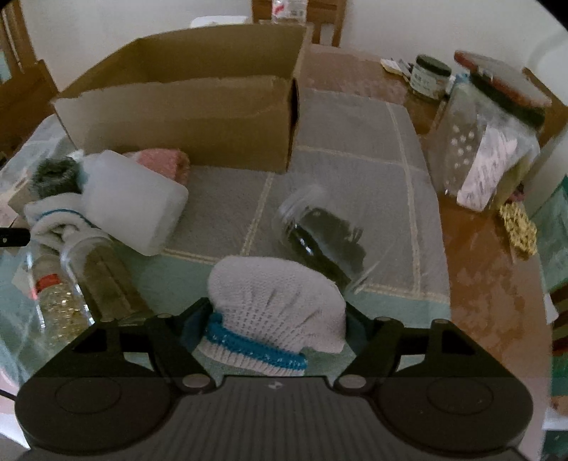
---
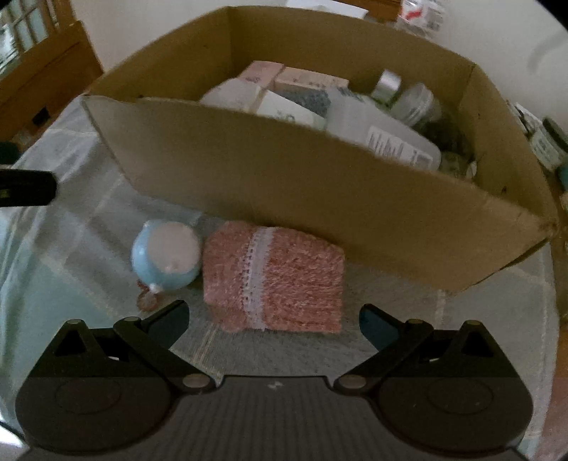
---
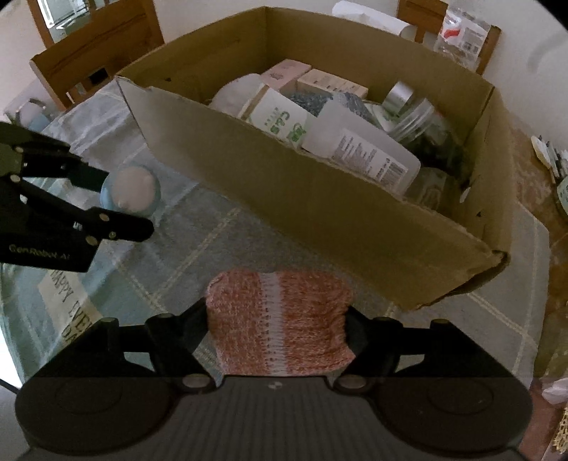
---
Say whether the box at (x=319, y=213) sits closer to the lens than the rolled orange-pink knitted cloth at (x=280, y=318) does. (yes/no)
No.

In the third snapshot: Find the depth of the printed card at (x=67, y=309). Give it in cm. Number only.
17.9

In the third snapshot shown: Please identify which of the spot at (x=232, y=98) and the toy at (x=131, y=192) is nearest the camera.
toy at (x=131, y=192)

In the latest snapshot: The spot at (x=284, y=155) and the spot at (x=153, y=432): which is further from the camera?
spot at (x=284, y=155)

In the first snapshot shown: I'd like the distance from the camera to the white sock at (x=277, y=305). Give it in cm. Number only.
11.8

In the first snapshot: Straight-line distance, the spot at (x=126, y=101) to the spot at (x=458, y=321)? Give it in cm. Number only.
35.4

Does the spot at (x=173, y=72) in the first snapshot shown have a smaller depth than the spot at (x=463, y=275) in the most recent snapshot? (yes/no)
No.

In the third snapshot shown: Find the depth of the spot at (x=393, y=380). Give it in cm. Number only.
5.2

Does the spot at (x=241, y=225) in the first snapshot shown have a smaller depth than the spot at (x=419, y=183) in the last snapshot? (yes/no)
No.

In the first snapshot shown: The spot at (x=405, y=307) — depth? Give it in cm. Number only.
18.3

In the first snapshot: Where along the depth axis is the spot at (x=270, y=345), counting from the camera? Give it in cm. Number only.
11.5

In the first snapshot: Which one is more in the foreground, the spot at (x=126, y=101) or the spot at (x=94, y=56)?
spot at (x=126, y=101)

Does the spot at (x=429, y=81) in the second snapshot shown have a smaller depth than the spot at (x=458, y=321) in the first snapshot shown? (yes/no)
No.

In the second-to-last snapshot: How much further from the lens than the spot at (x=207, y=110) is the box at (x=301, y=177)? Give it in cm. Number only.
2.0

